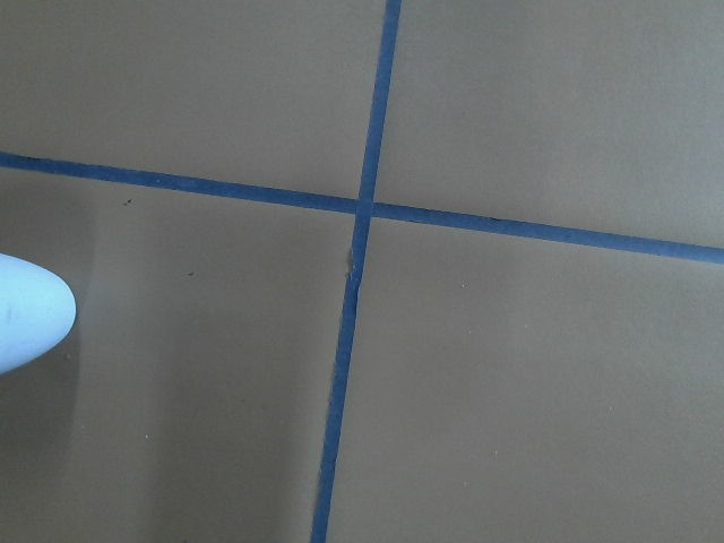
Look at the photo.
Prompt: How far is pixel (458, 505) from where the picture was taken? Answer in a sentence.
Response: Pixel (458, 505) has a depth from the camera of 34.6 centimeters.

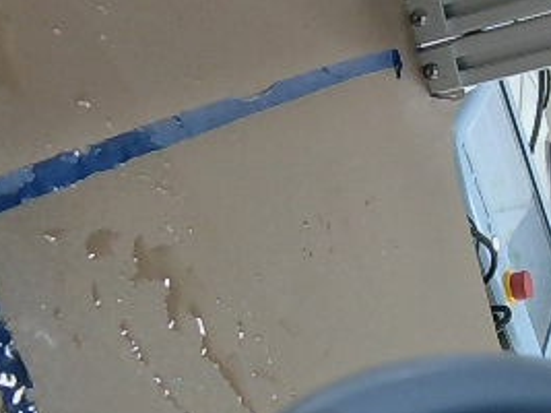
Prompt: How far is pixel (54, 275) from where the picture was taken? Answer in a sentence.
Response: Pixel (54, 275) has a depth from the camera of 29.8 centimeters.

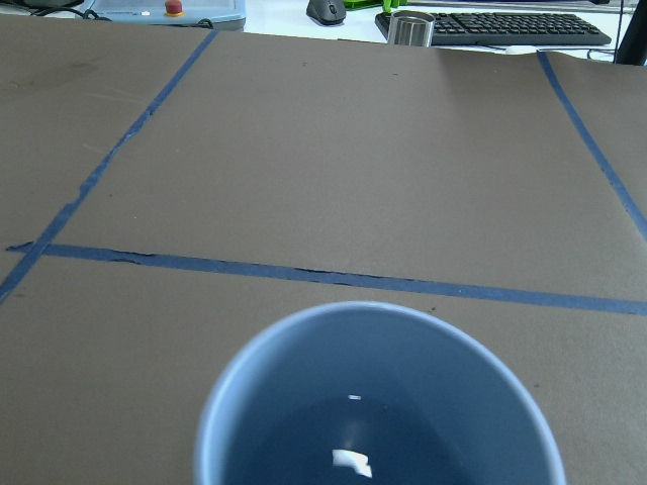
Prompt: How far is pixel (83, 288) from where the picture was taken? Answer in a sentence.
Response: Pixel (83, 288) has a depth from the camera of 26.6 centimeters.

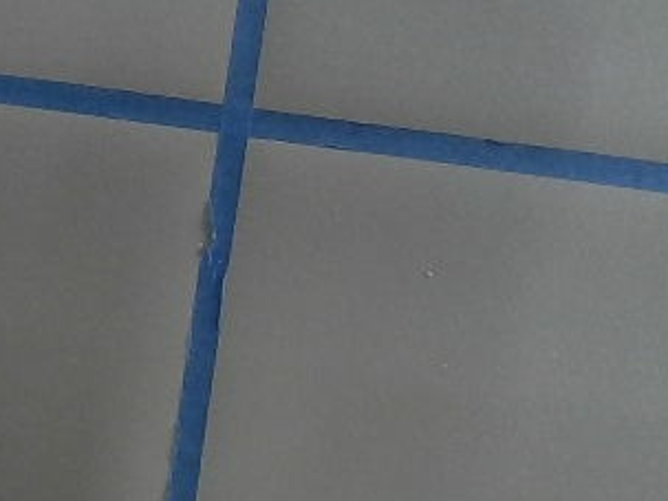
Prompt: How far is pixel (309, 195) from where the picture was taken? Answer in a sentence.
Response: Pixel (309, 195) has a depth from the camera of 34.9 centimeters.

